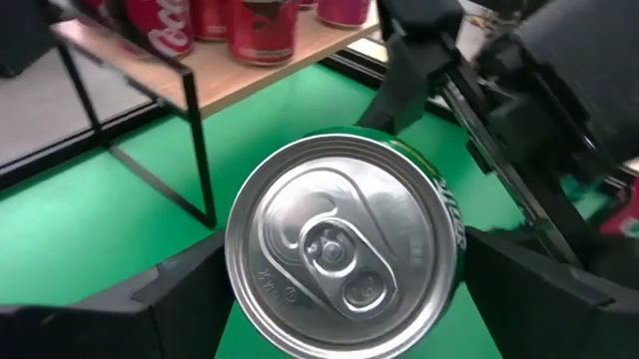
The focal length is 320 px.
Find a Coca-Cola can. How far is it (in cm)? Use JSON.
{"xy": [263, 24], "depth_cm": 26.8}
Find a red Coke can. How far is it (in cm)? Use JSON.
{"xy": [152, 20], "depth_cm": 25.4}
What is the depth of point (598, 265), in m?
0.125
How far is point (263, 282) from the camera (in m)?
0.082
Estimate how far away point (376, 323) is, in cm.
7.8
